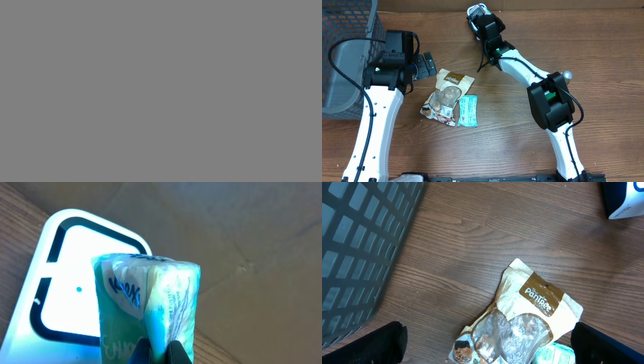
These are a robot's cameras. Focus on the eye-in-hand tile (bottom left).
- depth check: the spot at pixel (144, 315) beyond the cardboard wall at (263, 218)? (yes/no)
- No.
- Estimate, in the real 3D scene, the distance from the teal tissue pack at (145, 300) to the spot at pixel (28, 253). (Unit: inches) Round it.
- 7 inches.
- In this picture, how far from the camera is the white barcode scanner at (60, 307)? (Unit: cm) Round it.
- 15 centimetres.
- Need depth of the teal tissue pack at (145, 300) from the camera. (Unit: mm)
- 85 millimetres.
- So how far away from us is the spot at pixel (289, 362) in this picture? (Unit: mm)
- 306 millimetres.
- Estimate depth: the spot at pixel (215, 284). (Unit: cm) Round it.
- 26 centimetres.
